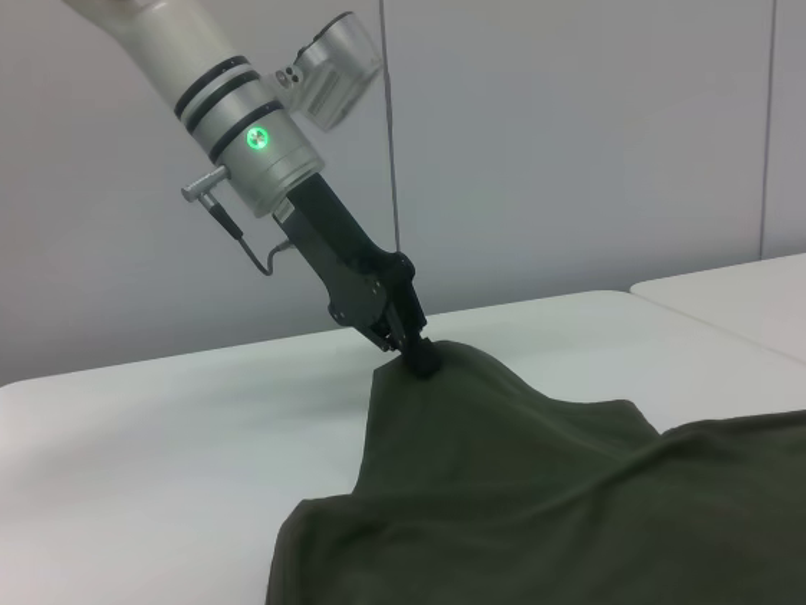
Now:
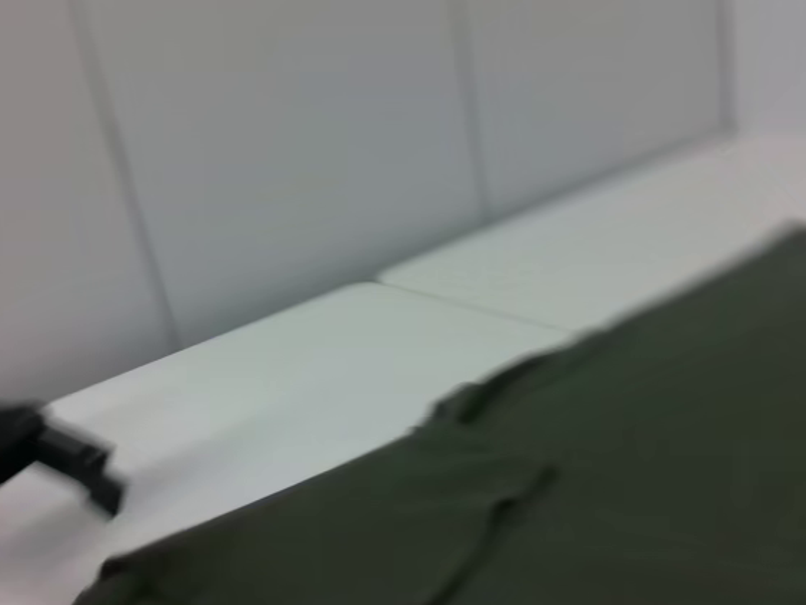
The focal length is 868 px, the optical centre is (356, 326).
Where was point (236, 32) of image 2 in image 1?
[558, 6]
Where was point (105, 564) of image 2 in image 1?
[330, 502]
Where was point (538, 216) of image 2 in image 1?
out of view
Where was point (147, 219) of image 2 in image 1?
[417, 180]
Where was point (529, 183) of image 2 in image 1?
out of view
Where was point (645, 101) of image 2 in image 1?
out of view
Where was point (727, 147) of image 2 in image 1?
out of view
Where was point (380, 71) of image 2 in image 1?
[699, 75]
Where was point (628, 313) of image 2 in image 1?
out of view
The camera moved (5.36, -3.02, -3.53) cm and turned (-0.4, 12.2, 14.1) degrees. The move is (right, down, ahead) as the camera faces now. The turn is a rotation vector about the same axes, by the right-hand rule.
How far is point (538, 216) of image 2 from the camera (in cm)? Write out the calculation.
In image 1: out of view, so can't triangulate
Depth by eye ≈ 101.1 cm
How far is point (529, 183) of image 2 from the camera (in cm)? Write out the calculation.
In image 1: out of view, so can't triangulate
Depth by eye ≈ 109.3 cm
